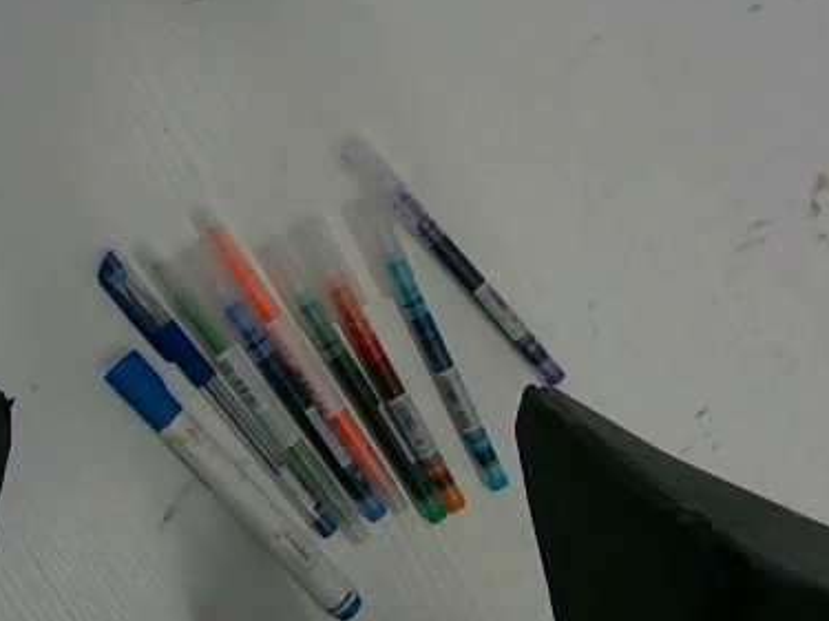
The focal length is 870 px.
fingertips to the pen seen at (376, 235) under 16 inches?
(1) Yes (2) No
(1)
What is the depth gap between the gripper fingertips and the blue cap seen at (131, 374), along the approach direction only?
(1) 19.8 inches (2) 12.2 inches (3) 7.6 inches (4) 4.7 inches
(4)
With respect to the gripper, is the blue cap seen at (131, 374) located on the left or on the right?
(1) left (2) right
(1)
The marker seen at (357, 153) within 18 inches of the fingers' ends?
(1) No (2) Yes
(2)
